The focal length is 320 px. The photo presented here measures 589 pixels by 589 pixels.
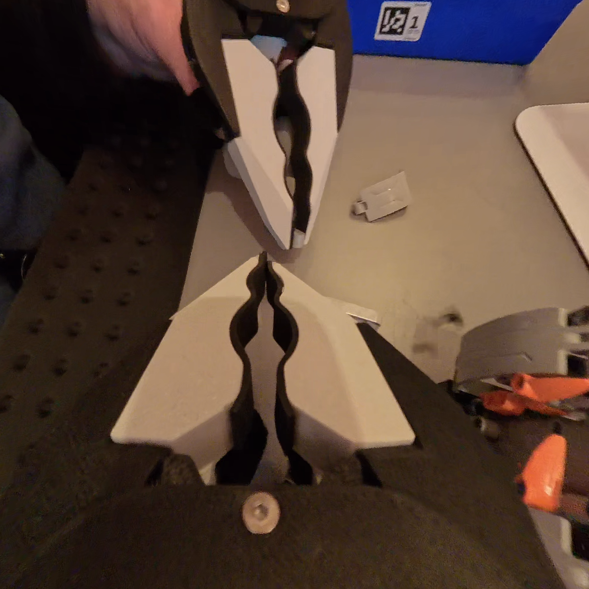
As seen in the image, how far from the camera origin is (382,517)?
5.1 centimetres

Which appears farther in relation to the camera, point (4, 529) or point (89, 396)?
point (89, 396)

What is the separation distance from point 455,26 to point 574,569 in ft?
1.20

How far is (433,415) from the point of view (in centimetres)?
7.2

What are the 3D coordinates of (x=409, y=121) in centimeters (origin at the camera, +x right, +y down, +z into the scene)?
(9.8, -15.1, 28.9)

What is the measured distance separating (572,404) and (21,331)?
0.25m

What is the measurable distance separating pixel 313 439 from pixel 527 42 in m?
0.40

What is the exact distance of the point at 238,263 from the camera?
22.2cm

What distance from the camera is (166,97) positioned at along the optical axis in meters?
0.26

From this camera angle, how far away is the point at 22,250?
0.20 metres

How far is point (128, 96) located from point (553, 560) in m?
0.35

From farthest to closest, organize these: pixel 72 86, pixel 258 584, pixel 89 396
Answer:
pixel 72 86 > pixel 89 396 > pixel 258 584

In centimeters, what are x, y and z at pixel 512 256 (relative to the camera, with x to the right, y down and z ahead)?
(14.7, -2.6, 23.5)

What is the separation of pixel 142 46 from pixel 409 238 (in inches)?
8.21

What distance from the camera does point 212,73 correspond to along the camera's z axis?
0.461 ft

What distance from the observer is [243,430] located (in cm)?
7.4

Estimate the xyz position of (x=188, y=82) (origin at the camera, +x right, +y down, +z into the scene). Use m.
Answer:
(-0.057, -0.113, 0.165)

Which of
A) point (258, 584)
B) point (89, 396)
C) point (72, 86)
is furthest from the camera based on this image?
point (72, 86)

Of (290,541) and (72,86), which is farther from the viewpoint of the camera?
(72,86)

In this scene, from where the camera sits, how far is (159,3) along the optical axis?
0.15 m

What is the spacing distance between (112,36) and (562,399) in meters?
0.29

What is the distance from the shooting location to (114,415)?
65 millimetres
